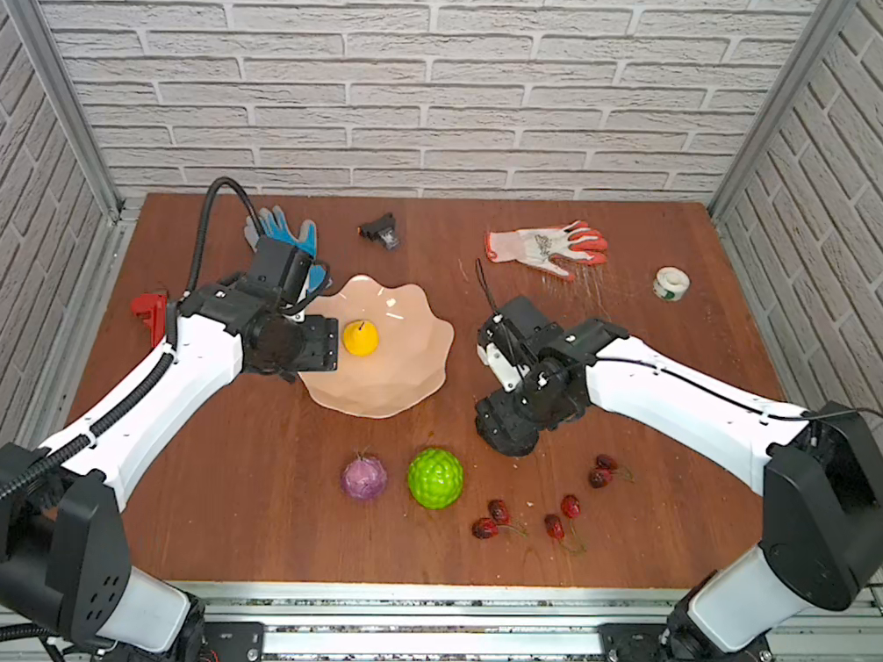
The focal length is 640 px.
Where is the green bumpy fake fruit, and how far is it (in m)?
(435, 477), 0.832 m
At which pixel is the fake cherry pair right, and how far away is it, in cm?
(604, 466), 89.6 cm
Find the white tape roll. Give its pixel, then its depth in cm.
(670, 282), 111.0 cm
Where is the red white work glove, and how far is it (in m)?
(540, 248), 1.179 m
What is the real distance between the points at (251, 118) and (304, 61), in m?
0.156
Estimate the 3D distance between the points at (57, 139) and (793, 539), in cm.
113.9
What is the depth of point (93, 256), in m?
1.208
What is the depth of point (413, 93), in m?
1.098
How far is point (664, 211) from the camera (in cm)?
125.9
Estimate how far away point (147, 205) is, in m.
1.244
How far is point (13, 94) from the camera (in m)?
0.950
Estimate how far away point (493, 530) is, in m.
0.843
